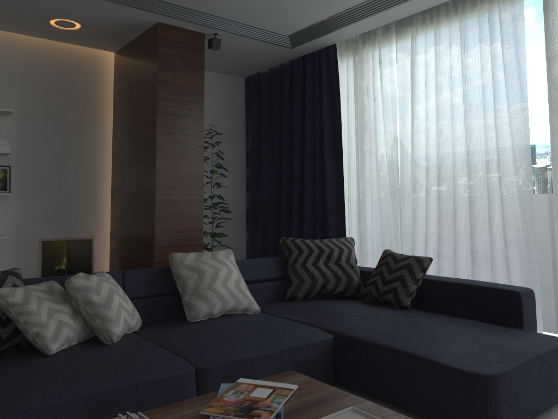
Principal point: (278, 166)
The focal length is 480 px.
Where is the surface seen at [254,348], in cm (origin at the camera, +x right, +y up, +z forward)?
(-12, -87, 230)

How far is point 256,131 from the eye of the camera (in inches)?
224

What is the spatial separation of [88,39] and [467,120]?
344 centimetres

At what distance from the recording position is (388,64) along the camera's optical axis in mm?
4278

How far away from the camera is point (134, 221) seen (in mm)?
4295

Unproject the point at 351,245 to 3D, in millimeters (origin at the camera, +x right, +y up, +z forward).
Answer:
(552, -596, 3651)

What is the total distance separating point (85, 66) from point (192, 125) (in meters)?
1.47

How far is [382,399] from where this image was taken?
2329 mm

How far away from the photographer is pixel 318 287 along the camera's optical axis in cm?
338

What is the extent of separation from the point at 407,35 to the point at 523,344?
270 centimetres

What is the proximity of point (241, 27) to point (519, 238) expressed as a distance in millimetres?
2783

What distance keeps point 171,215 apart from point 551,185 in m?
2.88

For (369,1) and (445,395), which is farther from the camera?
(369,1)

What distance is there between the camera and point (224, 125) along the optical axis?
568cm

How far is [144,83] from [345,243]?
2230 mm

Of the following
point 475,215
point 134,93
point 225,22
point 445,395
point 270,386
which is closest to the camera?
point 270,386

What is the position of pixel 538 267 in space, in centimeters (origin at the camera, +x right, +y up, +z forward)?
(173, -67, 322)

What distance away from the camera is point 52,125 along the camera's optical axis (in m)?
4.61

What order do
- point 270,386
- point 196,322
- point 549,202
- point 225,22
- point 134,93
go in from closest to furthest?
point 270,386
point 196,322
point 549,202
point 225,22
point 134,93

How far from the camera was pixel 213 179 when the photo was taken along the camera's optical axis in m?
5.54

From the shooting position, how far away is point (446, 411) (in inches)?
81.2

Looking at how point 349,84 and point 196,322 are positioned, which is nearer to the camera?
point 196,322

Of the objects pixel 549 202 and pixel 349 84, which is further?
pixel 349 84
